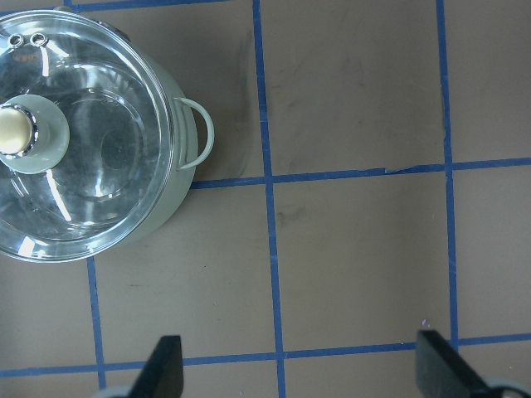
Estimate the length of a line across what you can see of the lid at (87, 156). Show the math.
Physical span ≈ 22.4 cm
Edges: (87, 19), (87, 256)
Span in the image = 256 - 19 = 237 px
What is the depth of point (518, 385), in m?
0.519
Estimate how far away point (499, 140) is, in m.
0.497
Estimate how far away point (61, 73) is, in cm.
42.7
